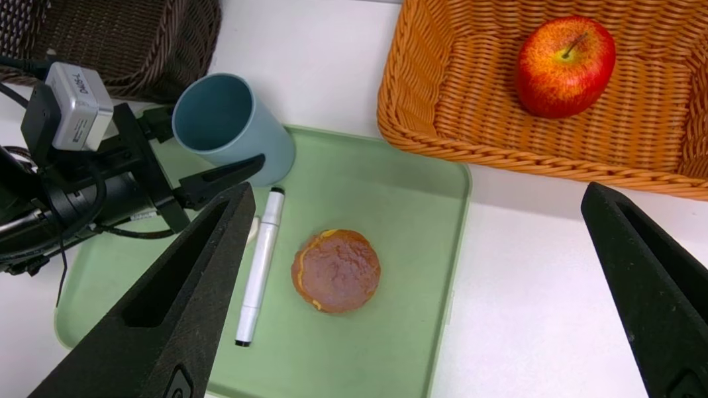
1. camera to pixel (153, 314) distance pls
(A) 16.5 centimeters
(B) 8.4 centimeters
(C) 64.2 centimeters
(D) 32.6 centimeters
B
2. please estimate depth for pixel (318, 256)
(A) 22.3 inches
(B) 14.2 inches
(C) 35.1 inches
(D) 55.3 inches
B
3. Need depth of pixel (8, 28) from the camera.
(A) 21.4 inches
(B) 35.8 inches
A
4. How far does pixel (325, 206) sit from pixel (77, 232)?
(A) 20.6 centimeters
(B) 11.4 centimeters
A
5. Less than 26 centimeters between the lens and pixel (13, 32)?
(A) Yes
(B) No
B
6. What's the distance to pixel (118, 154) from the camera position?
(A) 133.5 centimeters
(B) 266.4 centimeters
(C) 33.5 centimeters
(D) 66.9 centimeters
C
